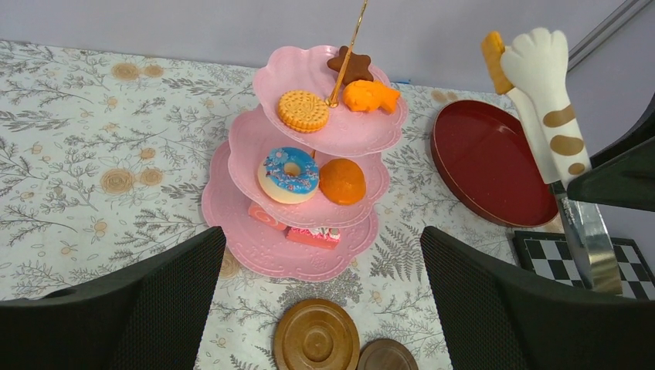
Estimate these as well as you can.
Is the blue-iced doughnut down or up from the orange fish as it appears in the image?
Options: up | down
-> down
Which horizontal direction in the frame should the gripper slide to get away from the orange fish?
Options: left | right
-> left
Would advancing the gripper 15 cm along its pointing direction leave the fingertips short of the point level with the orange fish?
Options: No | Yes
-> Yes
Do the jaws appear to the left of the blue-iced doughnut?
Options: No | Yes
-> No
